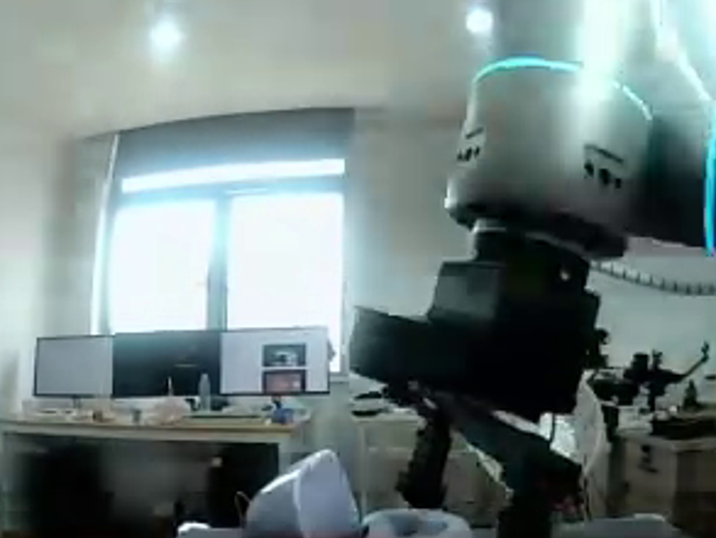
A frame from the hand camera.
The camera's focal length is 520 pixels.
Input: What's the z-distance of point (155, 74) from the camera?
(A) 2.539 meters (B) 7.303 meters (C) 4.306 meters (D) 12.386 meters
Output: A
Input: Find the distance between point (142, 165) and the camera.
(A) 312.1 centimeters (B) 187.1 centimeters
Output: A
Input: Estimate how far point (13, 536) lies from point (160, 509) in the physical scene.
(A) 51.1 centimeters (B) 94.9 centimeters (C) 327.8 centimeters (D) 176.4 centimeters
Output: B
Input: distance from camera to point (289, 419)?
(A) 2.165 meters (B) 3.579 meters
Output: A
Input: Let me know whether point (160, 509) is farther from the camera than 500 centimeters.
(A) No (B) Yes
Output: A
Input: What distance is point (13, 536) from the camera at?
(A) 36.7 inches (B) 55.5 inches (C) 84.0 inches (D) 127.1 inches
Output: C
